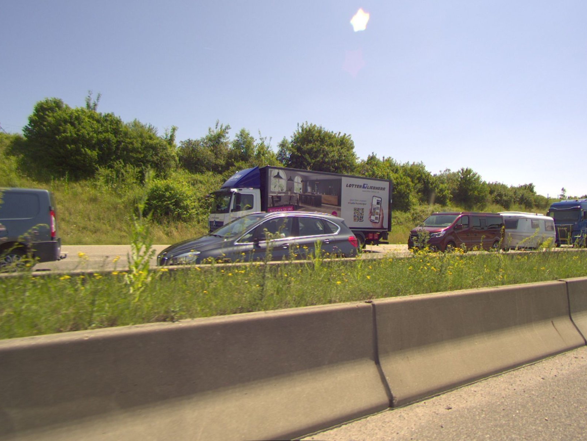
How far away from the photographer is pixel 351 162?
38427mm

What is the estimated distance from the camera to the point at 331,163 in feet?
121

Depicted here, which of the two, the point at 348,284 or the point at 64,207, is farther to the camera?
the point at 64,207

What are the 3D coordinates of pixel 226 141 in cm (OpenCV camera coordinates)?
(-651, -732, 3500)

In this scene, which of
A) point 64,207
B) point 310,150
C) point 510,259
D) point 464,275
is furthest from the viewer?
point 310,150

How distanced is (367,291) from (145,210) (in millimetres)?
23670

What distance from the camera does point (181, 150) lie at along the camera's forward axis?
106 ft

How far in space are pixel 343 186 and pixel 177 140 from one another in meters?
21.0

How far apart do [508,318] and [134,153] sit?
94.2ft

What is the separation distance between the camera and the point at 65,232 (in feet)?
27.1

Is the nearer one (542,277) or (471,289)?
(471,289)

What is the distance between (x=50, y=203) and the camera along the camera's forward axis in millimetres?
8157

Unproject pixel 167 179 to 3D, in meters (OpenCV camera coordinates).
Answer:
(-8.87, -2.79, 25.40)

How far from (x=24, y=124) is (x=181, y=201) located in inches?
525

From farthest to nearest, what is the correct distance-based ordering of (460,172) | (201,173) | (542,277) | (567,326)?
(460,172) > (201,173) > (542,277) > (567,326)

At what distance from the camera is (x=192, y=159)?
33.5 m

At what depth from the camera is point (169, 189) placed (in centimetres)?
2503

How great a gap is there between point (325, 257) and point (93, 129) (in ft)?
91.3

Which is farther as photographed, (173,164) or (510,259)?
(173,164)

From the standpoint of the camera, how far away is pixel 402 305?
338cm

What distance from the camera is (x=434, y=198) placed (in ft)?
149

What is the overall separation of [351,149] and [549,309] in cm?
3495

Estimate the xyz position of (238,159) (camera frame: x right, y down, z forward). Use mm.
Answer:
(-4727, -4988, 30914)
